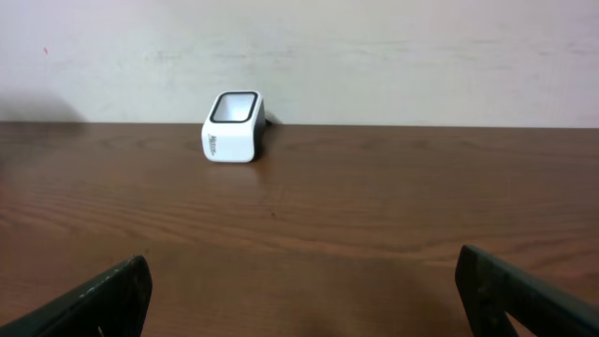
required lateral move for the white box scanner located at (x=236, y=121): Left
forward gap from the jaw tips along the approach axis to the white box scanner located at (x=236, y=121): 396 mm
